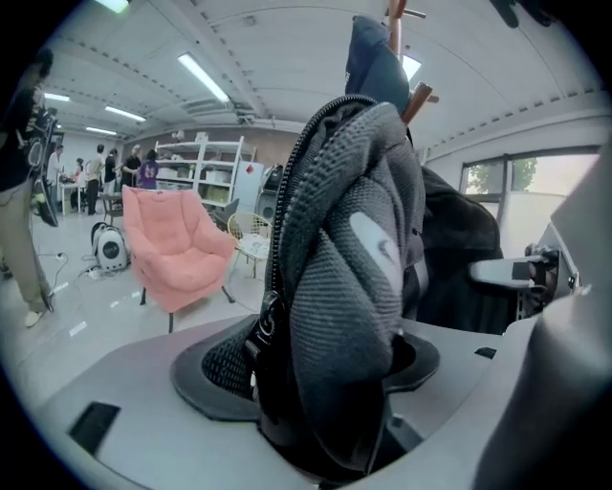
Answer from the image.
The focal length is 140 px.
If you stretched a string from pixel (x=288, y=117) straight to pixel (x=224, y=167), how long would it be? Use feet. Best guess: 6.0 feet.
Which is farther away in this picture, pixel (x=180, y=243) or pixel (x=242, y=191)? The farther one is pixel (x=242, y=191).
How far does pixel (x=248, y=130) lie from the point of view of this shot? Use feet. Roughly 8.9 feet from the viewpoint.
Where along the depth axis is pixel (x=224, y=167), counting from the camera? Use feet. I'd say 8.7 feet.
Let me know the depth of pixel (x=288, y=117). Use feet. 8.7 feet from the camera.
Between pixel (x=245, y=311) and pixel (x=419, y=138), what's closest to the camera? Pixel (x=245, y=311) is nearer.
Please determine how far apart pixel (x=248, y=130) and pixel (x=245, y=311) are. Use feet. It's about 12.2 feet.
